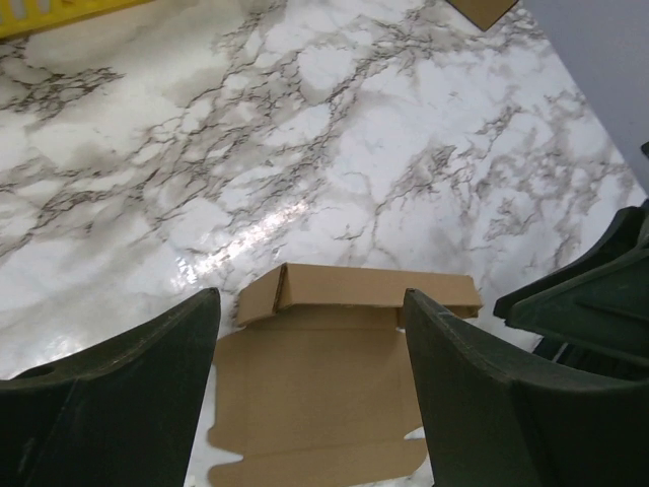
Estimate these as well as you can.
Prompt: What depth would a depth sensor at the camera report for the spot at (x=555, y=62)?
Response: 54.9 centimetres.

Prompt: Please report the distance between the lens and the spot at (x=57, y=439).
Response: 6.1 centimetres.

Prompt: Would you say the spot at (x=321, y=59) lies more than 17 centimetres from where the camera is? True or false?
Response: True.

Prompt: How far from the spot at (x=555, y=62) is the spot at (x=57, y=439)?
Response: 67.3 centimetres.

